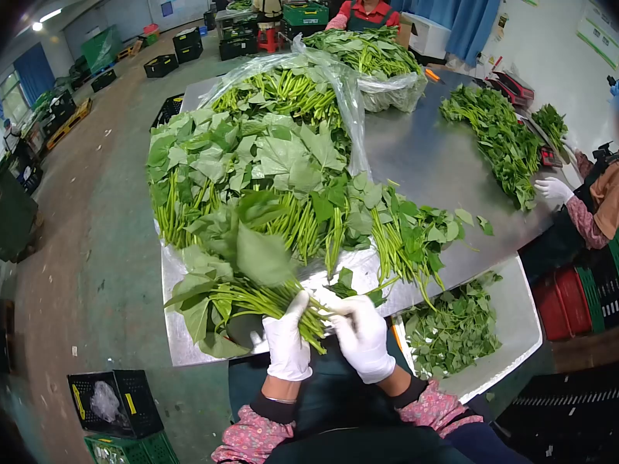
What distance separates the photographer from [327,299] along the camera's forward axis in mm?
485

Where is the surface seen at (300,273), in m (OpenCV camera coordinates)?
(-0.018, 0.089, 0.507)

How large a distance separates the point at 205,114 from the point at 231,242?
30.1 centimetres

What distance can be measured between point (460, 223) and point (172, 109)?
2412 mm

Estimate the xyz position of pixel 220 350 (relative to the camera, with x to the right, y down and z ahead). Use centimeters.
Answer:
(-12.8, 16.9, 29.5)

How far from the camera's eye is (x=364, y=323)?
0.927 ft

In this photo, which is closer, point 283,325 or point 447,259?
point 283,325

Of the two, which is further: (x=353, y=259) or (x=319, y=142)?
(x=353, y=259)

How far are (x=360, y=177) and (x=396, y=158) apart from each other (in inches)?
11.75

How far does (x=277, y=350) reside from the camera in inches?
11.62

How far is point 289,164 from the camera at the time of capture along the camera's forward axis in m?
0.39

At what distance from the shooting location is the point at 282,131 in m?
0.41

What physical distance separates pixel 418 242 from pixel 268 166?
1.223 ft

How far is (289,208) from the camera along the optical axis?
0.41m

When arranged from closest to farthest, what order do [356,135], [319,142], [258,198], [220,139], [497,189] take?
1. [258,198]
2. [220,139]
3. [319,142]
4. [356,135]
5. [497,189]

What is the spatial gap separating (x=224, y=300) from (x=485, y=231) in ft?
2.31

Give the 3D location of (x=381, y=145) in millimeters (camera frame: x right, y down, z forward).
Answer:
(279, -339, 854)

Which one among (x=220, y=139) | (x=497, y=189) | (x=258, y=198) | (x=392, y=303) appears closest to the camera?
(x=258, y=198)

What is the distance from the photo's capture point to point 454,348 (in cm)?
80.5

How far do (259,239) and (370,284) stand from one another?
0.36m

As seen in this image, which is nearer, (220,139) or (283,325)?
(283,325)

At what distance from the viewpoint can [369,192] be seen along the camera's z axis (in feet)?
1.83

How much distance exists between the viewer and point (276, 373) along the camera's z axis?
28.5 cm
